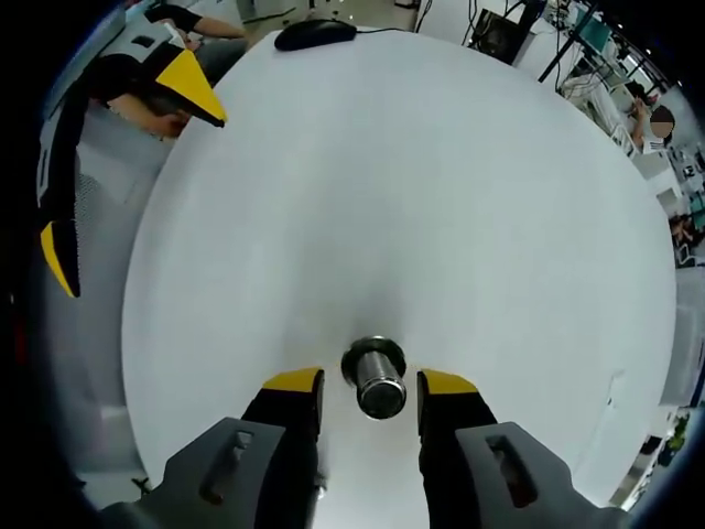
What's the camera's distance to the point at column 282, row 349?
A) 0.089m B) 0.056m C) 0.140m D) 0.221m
C) 0.140m
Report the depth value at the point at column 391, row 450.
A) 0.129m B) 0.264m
A) 0.129m
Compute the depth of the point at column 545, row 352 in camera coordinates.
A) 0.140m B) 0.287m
A) 0.140m
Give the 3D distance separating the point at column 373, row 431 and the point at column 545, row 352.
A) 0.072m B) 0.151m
B) 0.151m
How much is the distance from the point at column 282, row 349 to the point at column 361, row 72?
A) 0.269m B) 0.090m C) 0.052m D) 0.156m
A) 0.269m
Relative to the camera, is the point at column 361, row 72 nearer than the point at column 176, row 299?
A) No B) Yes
A) No
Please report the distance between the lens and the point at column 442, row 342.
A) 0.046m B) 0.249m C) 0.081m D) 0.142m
D) 0.142m
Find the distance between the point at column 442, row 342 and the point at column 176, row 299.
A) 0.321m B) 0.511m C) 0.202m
C) 0.202m
